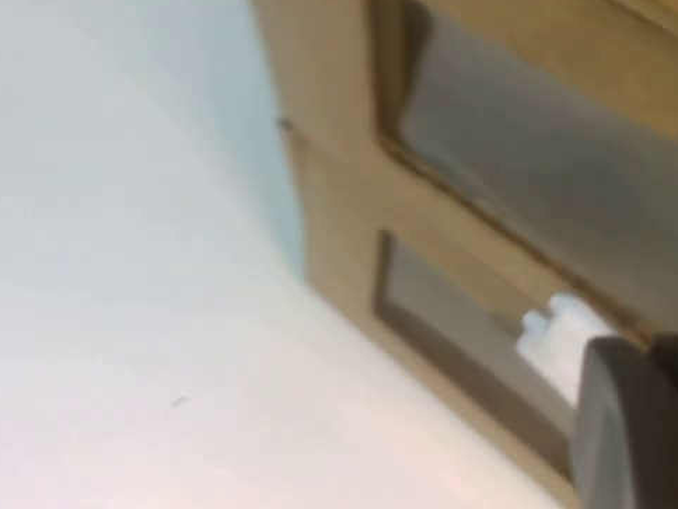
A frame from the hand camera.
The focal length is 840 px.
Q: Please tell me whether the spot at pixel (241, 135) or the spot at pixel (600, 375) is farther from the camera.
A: the spot at pixel (241, 135)
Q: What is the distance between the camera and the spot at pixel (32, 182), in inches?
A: approx. 19.9 in
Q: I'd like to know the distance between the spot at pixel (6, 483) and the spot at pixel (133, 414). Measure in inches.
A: approx. 2.7 in
